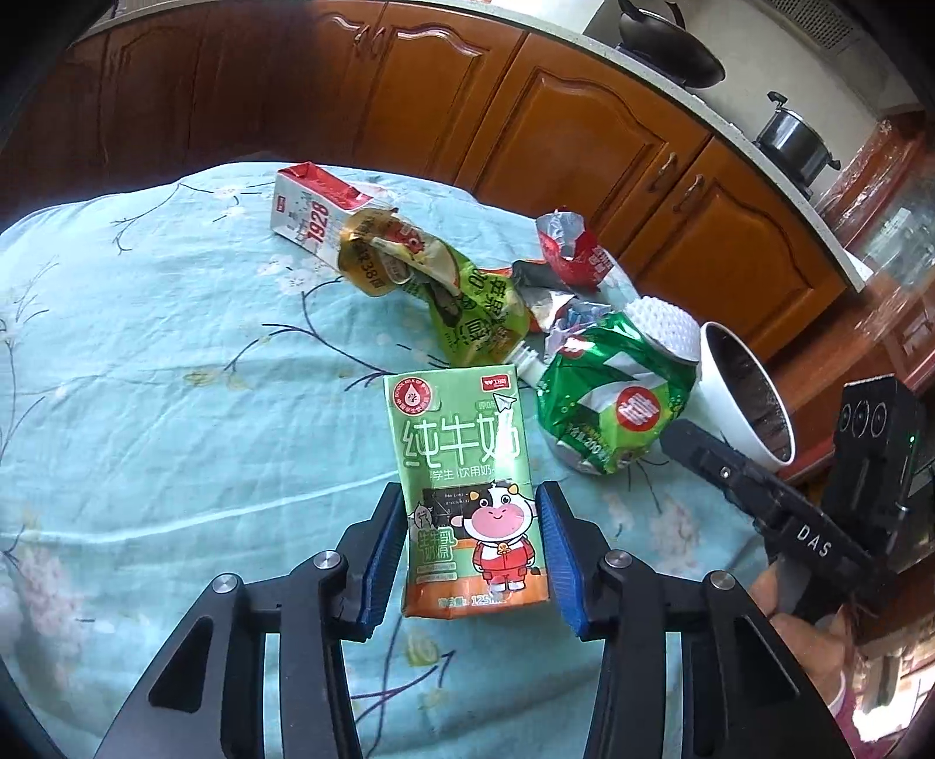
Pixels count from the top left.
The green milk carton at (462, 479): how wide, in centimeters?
3.9
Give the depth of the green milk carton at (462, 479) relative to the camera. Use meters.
0.107
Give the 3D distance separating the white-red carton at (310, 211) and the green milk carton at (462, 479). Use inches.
8.1
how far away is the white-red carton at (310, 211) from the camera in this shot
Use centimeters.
20.2
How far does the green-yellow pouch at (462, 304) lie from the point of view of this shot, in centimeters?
20.5
